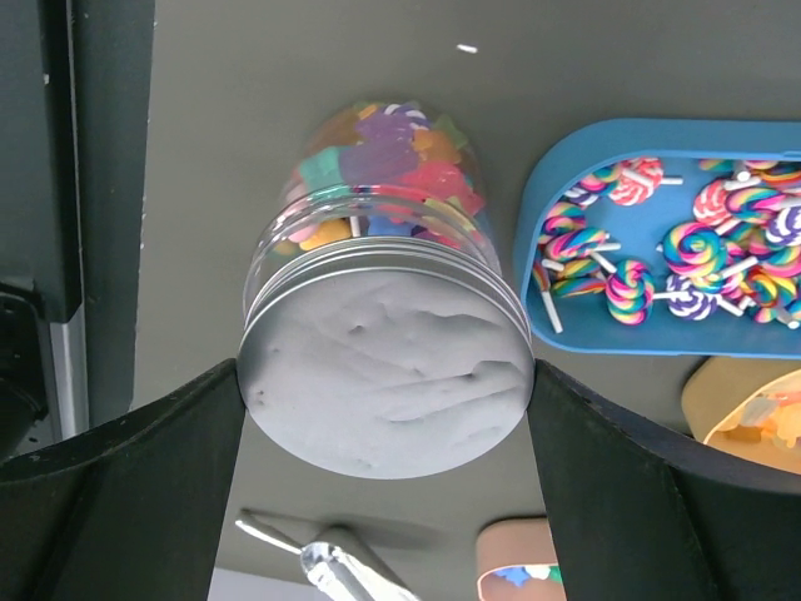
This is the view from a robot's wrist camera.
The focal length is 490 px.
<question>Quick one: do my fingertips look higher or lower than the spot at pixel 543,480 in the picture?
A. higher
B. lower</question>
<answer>A.</answer>
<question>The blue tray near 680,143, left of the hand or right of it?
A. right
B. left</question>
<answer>A.</answer>
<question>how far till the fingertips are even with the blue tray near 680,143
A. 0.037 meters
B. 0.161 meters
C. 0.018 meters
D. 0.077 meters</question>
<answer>D.</answer>
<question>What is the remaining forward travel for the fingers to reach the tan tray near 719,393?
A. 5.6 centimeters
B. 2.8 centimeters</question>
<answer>A.</answer>
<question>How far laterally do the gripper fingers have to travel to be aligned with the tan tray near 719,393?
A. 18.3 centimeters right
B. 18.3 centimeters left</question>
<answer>A.</answer>
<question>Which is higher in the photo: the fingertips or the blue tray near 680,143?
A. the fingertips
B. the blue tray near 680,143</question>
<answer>B.</answer>
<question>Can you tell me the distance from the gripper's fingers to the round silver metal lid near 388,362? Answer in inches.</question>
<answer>0.7 inches.</answer>
